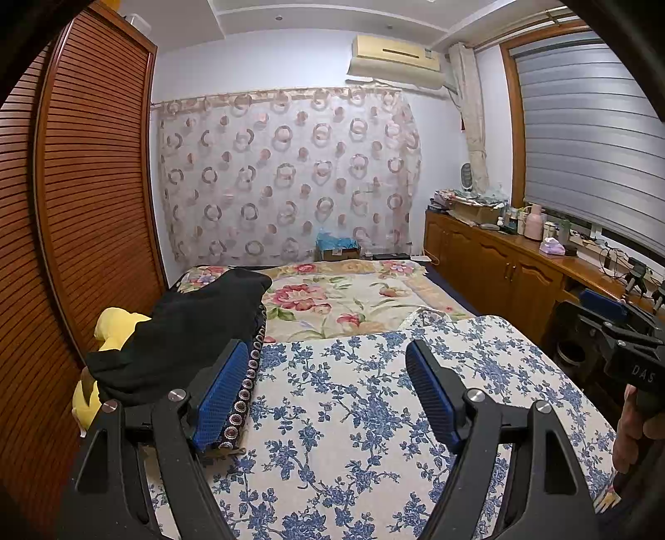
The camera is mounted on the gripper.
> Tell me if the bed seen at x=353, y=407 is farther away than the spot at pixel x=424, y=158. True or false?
False
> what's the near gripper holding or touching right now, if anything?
Nothing is held between its blue-padded fingers.
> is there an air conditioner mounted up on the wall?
Yes, near the ceiling
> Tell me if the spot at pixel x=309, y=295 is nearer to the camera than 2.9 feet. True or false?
False
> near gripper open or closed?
Open, fingers spread apart
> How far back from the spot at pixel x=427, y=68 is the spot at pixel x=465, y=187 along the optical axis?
About 1.6 feet
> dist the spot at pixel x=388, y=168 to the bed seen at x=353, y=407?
About 6.8 feet
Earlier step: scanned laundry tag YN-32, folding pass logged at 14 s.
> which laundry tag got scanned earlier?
YN-32
